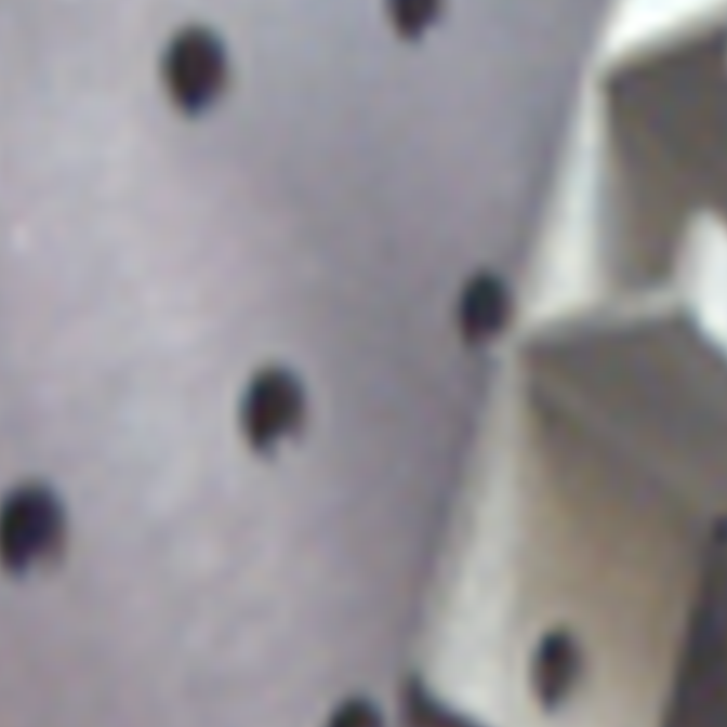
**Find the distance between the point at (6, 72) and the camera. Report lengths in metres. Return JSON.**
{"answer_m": 0.112}

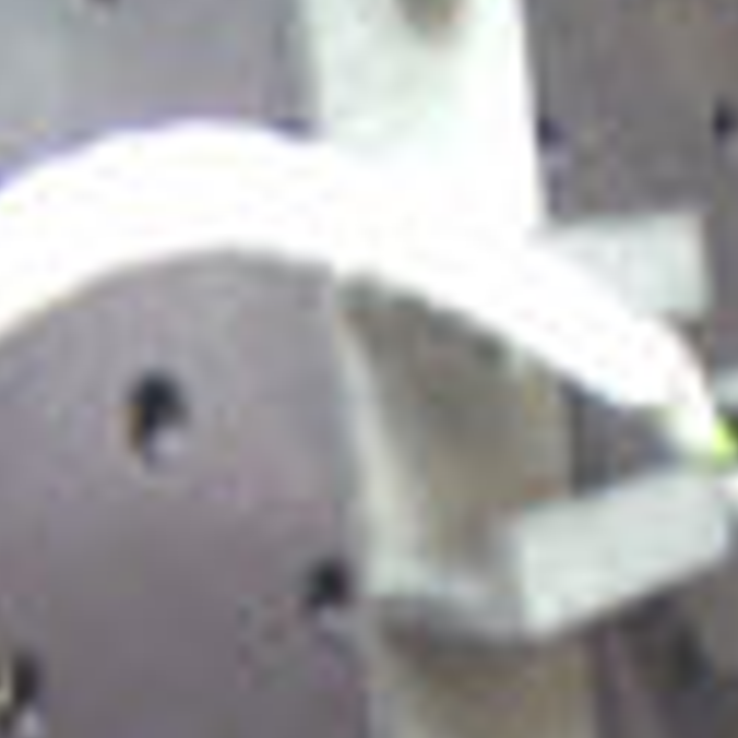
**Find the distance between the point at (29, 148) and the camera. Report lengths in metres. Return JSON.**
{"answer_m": 0.111}

